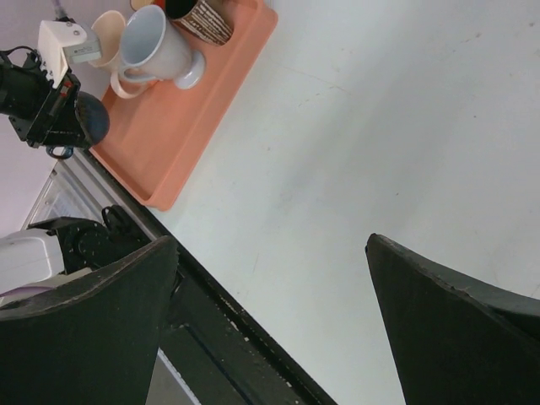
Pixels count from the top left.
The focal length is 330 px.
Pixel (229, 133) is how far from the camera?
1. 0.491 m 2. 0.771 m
1. 0.491 m
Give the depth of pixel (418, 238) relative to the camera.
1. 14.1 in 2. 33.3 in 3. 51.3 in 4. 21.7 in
1. 14.1 in
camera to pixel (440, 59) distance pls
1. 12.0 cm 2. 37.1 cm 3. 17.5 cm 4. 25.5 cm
2. 37.1 cm
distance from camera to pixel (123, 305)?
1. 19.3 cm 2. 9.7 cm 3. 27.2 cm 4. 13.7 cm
2. 9.7 cm
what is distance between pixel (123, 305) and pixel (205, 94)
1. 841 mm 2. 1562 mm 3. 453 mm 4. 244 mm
3. 453 mm
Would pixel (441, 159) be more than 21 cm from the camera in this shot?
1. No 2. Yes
2. Yes
